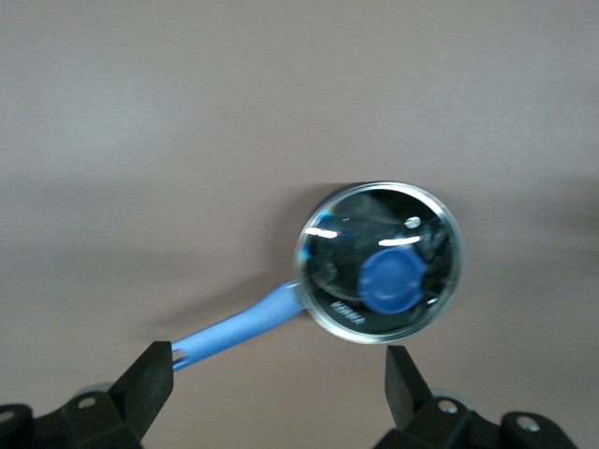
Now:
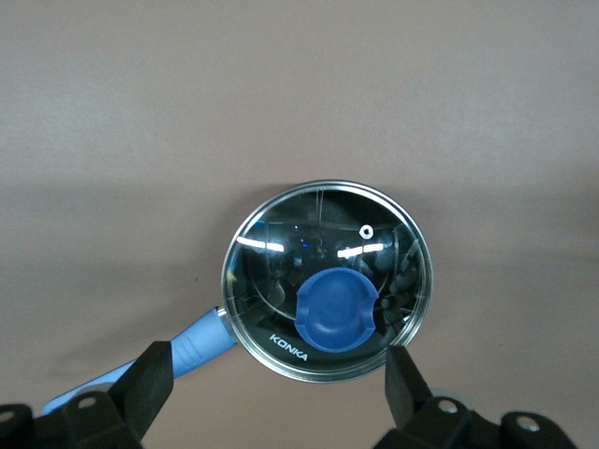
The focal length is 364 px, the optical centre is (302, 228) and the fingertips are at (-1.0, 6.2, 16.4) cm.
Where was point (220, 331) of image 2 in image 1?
[289, 300]
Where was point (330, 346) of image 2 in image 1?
[386, 309]
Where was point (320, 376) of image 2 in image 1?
[370, 337]
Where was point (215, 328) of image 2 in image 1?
[286, 298]
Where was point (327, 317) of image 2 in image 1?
[384, 286]
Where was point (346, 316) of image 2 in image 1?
[399, 285]
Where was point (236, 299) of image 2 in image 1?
[307, 274]
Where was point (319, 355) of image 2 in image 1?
[374, 318]
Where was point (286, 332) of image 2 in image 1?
[346, 300]
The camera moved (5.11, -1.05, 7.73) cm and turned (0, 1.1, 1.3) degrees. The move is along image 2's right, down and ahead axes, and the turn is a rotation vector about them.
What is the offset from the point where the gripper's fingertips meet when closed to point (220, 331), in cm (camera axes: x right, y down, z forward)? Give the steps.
In image 1: (289, 300)
Lens distortion: small
With the camera's turn undone = (289, 300) rotated by (0, -1.1, -1.3) degrees = (284, 300)
Shift in x = 284 - 220 = 64 px
Pixels from centre = 284 - 302 = -18 px
Depth = (focal length * move right - pixels from centre * move ahead) / shift = (364 * 5.11 - (-18) * 7.73) / 64 = (1860.04 - (-139.14)) / 64 = 1999.18 / 64 = 31.2 cm
Right of the camera = (x - centre x) * depth / focal length = (220 - 302) * 31.2 / 364 = -7.0 cm
Down from the camera = (y - centre y) * depth / focal length = (331 - 228) * 31.2 / 364 = 8.8 cm
Offset = (right, down, depth) - fingertips = (-7.0, 8.8, 31.2) - (-1.0, 6.2, 16.4) = (-6.0, 2.6, 14.8) cm
Between the fingers? no
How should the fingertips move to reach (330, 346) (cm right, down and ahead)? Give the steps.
In image 1: (386, 309)
Lens distortion: small
With the camera's turn undone = (386, 309) rotated by (0, -1.1, -1.3) degrees = (380, 307)
Shift in x = 380 - 330 = 50 px
Pixels from centre = 380 - 302 = 78 px
Depth = (focal length * move right - pixels from centre * move ahead) / shift = (364 * 5.11 - 78 * 7.73) / 50 = (1860.04 - 602.94) / 50 = 1257.1 / 50 = 25.1 cm
Right of the camera = (x - centre x) * depth / focal length = (330 - 302) * 25.1 / 364 = 1.9 cm
Down from the camera = (y - centre y) * depth / focal length = (346 - 228) * 25.1 / 364 = 8.1 cm
Offset = (right, down, depth) - fingertips = (1.9, 8.1, 25.1) - (-1.0, 6.2, 16.4) = (2.9, 1.9, 8.7) cm
Between the fingers? no
